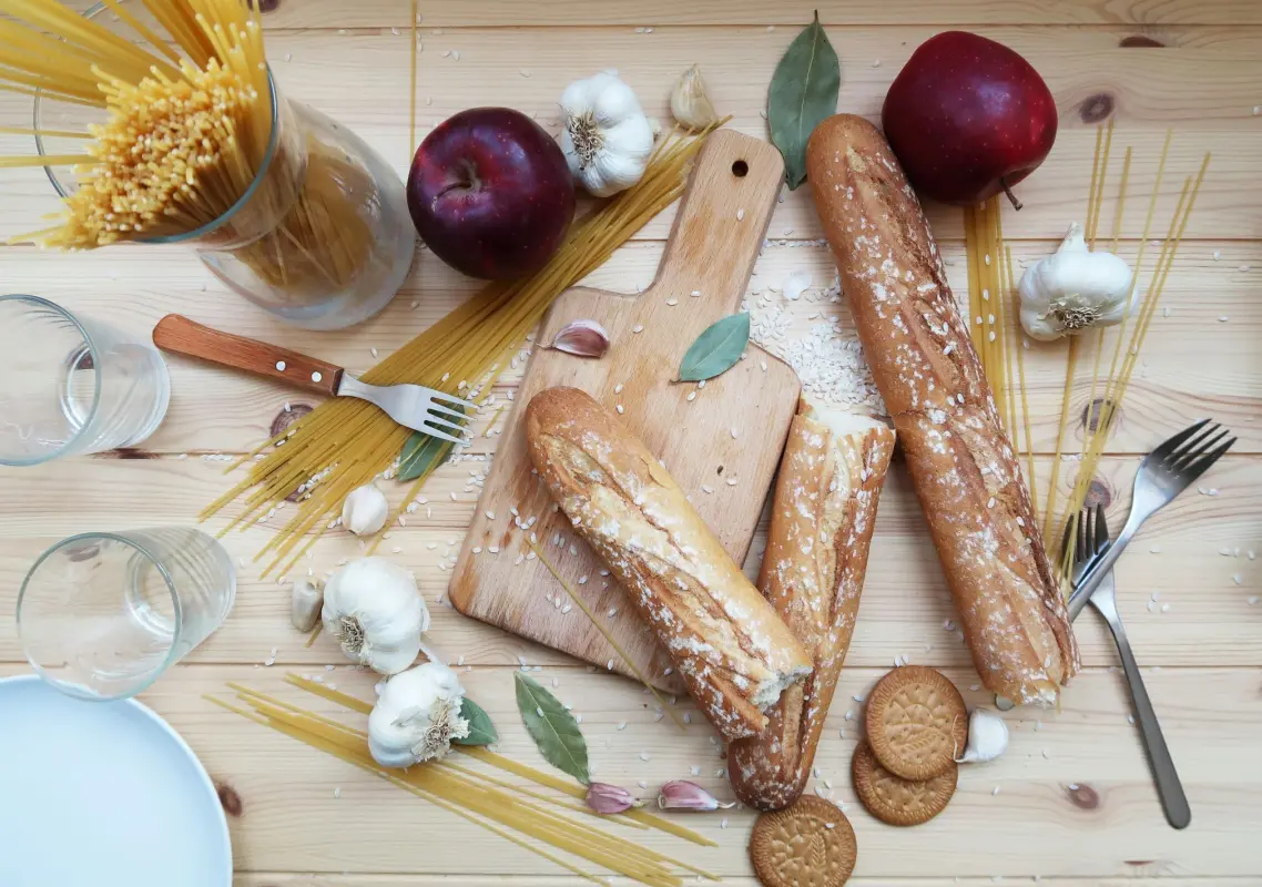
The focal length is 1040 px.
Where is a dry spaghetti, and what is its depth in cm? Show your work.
Position in the image: (437, 364)
Edges: (229, 527), (702, 140)
Size in pixels = √((702 - 229)² + (527 - 140)²) = 611 px
Physical size ≈ 27.3 cm
Distance from the camera = focal length × physical size / size in pixels = 1040 × 27.3 / 611 = 46.5 cm
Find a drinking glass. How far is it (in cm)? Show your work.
Position in the image: (121, 607)
Edges: (23, 648), (230, 564)
Size in pixels = √((230 - 23)² + (648 - 564)²) = 223 px
Physical size ≈ 9.3 cm
Distance from the camera = focal length × physical size / size in pixels = 1040 × 9.3 / 223 = 43.4 cm
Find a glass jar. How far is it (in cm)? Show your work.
Position in the image: (292, 220)
Edges: (38, 121), (409, 262)
Size in pixels = √((409 - 38)² + (262 - 121)²) = 397 px
Physical size ≈ 15.5 cm
Distance from the camera = focal length × physical size / size in pixels = 1040 × 15.5 / 397 = 40.6 cm
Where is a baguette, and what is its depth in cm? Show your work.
Position in the image: (943, 413)
Edges: (837, 115), (1044, 701)
Size in pixels = √((1044 - 837)² + (701 - 115)²) = 621 px
Physical size ≈ 26.1 cm
Distance from the camera = focal length × physical size / size in pixels = 1040 × 26.1 / 621 = 43.7 cm
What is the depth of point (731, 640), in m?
0.421
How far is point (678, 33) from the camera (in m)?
0.470
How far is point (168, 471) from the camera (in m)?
0.470
